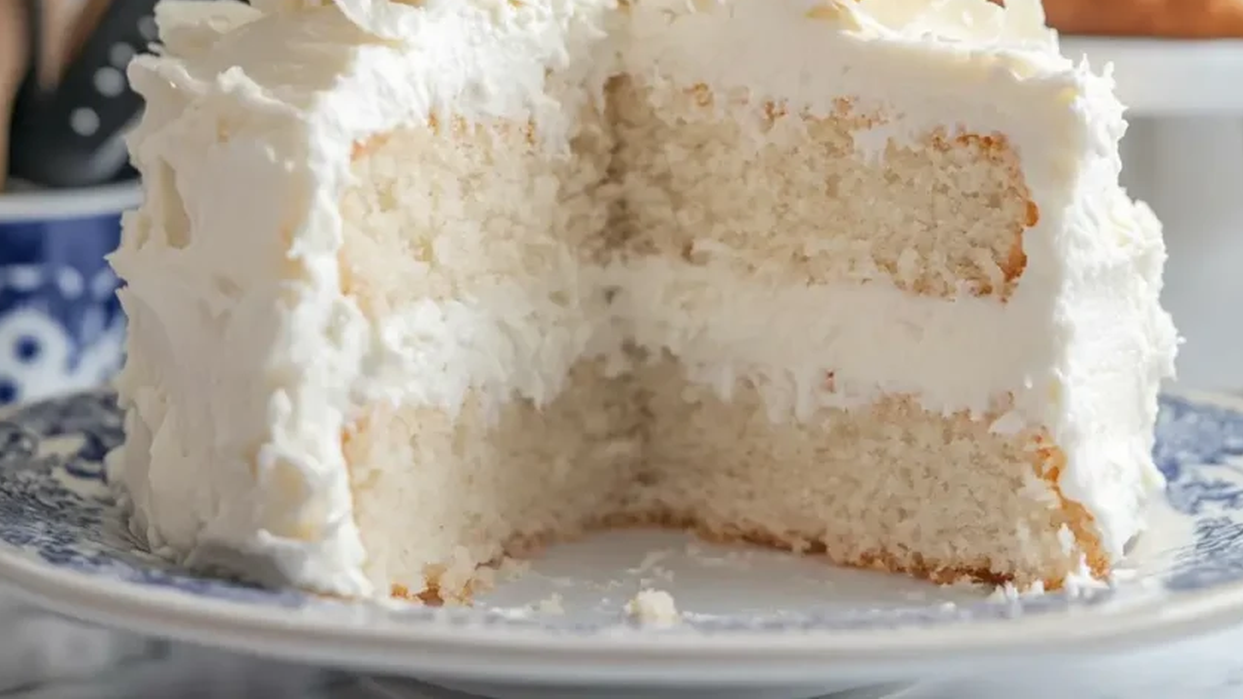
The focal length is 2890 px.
- What depth would a depth sensor at the camera report for pixel (890, 39), in inches? Tell me briefly.
- Somewhere near 21.0 inches.
- What depth would a depth sensor at the camera report for pixel (1217, 226), in inches? Tell me briefly.
- Somewhere near 24.8 inches.
- What depth would a depth sensor at the camera report for the bottom cake layer, in inches? Tell me briefly.
- Somewhere near 23.0 inches.
- What depth would a depth sensor at the camera report for the cake near (632, 247), in inches? Tell me briefly.
- Somewhere near 22.9 inches.
- What depth would a depth sensor at the camera report for pixel (589, 229), in inches? Tell me briefly.
- Somewhere near 22.7 inches.
- What depth would a depth sensor at the camera report for pixel (64, 416), in inches? Tell me briefly.
- Somewhere near 22.9 inches.
